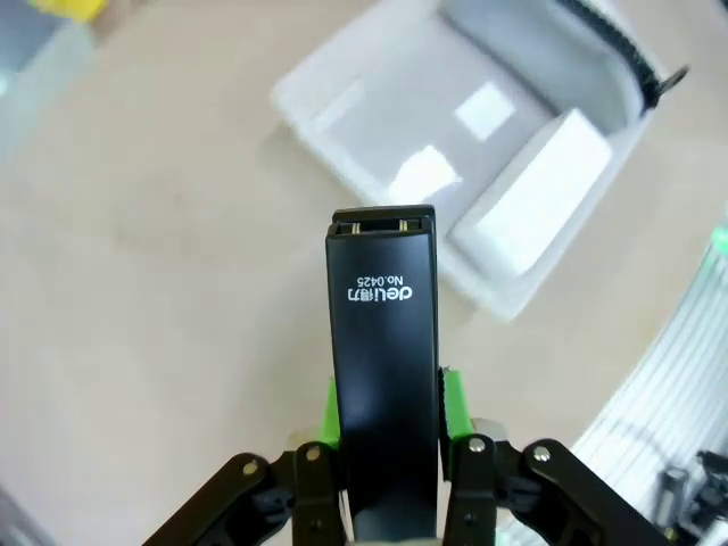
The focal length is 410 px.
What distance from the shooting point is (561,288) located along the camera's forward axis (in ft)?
1.115

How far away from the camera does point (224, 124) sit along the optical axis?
0.305 metres

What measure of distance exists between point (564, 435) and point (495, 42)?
14.33 inches

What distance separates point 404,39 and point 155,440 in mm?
405

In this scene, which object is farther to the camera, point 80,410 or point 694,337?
point 694,337

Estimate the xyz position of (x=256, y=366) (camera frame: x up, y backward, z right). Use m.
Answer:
(-0.068, -0.309, -0.083)

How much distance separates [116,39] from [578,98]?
0.419 meters

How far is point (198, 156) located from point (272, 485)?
279 millimetres

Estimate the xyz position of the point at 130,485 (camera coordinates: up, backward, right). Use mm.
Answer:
(-183, -294, -208)

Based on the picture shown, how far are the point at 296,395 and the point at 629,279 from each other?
330 mm

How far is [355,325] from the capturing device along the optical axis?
0.346 feet

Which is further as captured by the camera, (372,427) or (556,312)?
(556,312)

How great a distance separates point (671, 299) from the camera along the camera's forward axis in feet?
1.173

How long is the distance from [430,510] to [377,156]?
26.8 centimetres

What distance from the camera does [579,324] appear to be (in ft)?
1.123

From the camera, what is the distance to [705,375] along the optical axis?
532mm

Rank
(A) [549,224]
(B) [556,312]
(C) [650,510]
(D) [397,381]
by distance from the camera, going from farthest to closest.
(C) [650,510] > (B) [556,312] > (A) [549,224] > (D) [397,381]

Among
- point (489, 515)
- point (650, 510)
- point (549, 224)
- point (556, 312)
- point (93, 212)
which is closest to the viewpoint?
point (489, 515)

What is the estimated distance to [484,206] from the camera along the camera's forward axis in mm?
282

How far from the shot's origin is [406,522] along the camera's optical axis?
0.111 m

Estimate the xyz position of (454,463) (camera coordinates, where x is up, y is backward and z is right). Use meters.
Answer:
(-0.046, -0.095, 0.023)

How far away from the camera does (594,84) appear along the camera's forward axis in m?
0.272

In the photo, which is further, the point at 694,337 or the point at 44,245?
the point at 694,337
